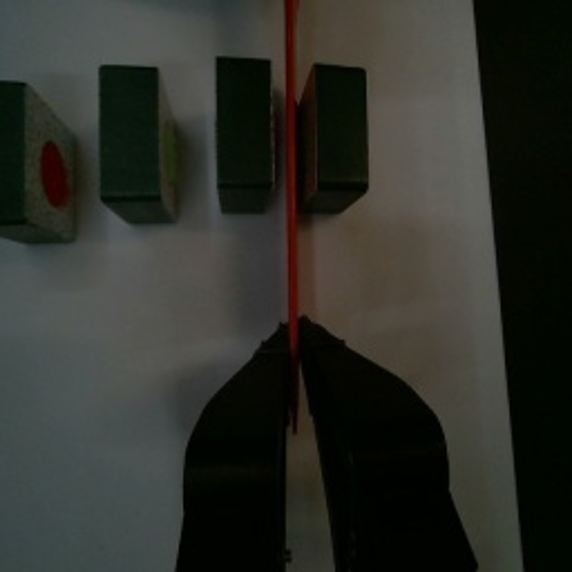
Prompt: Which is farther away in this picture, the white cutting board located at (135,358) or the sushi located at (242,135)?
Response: white cutting board

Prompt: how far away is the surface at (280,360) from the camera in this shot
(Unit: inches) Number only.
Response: 4.2

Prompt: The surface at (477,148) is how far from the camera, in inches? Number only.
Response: 6.4

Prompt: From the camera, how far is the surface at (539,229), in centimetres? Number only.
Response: 16.2

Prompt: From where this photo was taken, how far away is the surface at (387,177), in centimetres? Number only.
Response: 15.8

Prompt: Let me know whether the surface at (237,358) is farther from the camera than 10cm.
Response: yes

